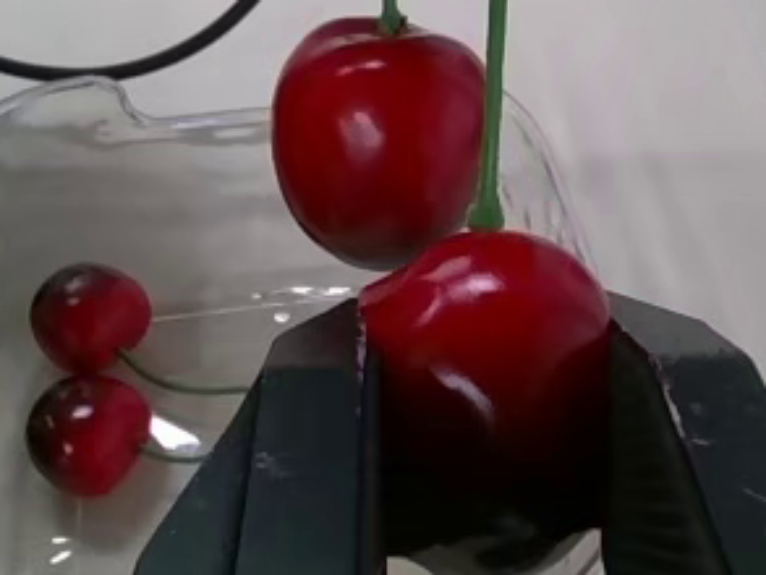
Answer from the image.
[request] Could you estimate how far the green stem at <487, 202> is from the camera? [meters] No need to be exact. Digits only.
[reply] 0.11
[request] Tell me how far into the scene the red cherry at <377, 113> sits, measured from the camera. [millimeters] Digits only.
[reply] 112
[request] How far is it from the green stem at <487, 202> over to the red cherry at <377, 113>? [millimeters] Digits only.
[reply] 16
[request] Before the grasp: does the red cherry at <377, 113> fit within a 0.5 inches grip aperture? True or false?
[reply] false
